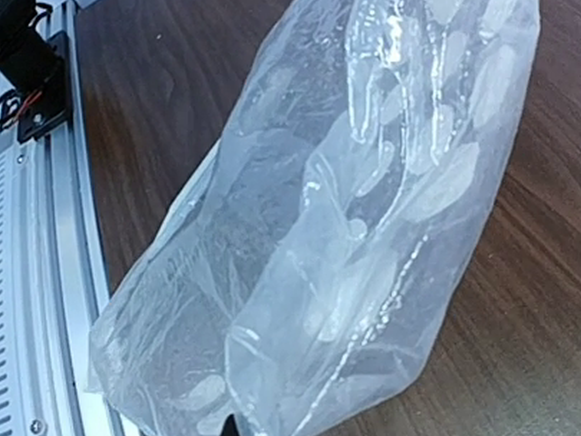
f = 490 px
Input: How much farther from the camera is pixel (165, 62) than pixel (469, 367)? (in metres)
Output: 0.220 meters.
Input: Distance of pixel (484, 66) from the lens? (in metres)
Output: 0.115 meters.
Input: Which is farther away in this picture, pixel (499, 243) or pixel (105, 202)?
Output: Pixel (105, 202).
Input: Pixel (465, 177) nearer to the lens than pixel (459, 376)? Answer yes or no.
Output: Yes.
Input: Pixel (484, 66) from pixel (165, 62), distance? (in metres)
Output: 0.384 meters.
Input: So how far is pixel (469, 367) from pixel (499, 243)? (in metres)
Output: 0.069 meters.
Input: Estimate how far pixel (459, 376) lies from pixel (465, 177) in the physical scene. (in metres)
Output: 0.142 meters.
